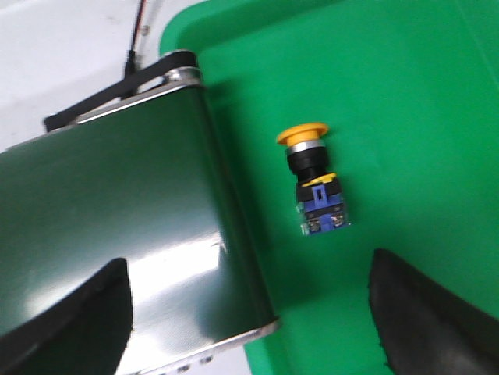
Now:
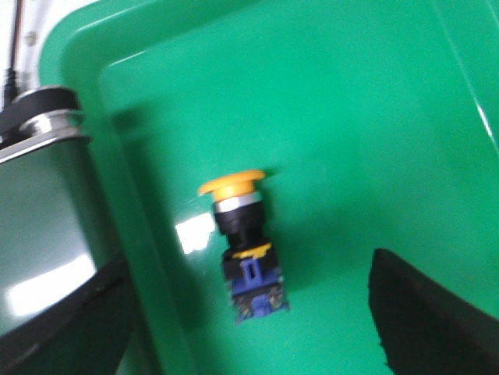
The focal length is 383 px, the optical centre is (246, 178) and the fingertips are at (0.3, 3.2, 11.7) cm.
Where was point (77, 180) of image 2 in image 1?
[198, 117]
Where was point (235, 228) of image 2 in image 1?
[306, 164]
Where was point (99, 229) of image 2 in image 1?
[214, 153]
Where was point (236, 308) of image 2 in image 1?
[307, 224]
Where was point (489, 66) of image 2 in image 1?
out of view
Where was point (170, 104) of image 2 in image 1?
[251, 80]
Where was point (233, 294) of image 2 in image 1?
[305, 213]
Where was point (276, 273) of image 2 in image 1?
[338, 198]
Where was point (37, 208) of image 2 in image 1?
[170, 135]
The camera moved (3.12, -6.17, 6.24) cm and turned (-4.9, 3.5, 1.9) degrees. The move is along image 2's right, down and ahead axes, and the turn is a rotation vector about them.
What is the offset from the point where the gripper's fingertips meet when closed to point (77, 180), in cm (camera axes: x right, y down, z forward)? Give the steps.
In image 1: (198, 117)
Lens distortion: small
With the camera's turn undone = (198, 117) rotated by (4.9, -3.5, -1.9) degrees = (170, 84)
Disparity in y = 84 − 180 = -96 px
Pixels from centre = 84 − 178 = -94 px
Depth = (focal length × move down − pixels from centre × move ahead) / disparity = (383 × (-6.17) − (-94) × 6.24) / (-96) = (-2363.11 − (-586.56)) / (-96) = -1776.55 / (-96) = 18.5 cm
Right of the camera = (x − centre x) × depth / focal length = (77 − 246) × 18.5 / 383 = -8.2 cm
Down from the camera = (y − centre y) × depth / focal length = (180 − 178) × 18.5 / 383 = 0.1 cm
Offset = (right, down, depth) − fingertips = (-8.2, 0.1, 18.5) − (0.3, 3.2, 11.7) = (-8.5, -3.1, 6.8) cm
Is that point where the fingertips would close? no
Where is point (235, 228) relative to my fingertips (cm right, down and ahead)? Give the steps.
In image 1: (306, 164)
Lens distortion: small
With the camera's turn undone = (306, 164) rotated by (4.9, -3.5, -1.9) degrees = (282, 130)
Disparity in y = 130 − 228 = -98 px
Pixels from centre = 130 − 178 = -48 px
Depth = (focal length × move down − pixels from centre × move ahead) / disparity = (383 × (-6.17) − (-48) × 6.24) / (-98) = (-2363.11 − (-299.52)) / (-98) = -2063.59 / (-98) = 21.1 cm
Right of the camera = (x − centre x) × depth / focal length = (235 − 246) × 21.1 / 383 = -0.6 cm
Down from the camera = (y − centre y) × depth / focal length = (228 − 178) × 21.1 / 383 = 2.8 cm
Offset = (right, down, depth) − fingertips = (-0.6, 2.8, 21.1) − (0.3, 3.2, 11.7) = (-0.9, -0.4, 9.4) cm
Is that point where the fingertips would close? no
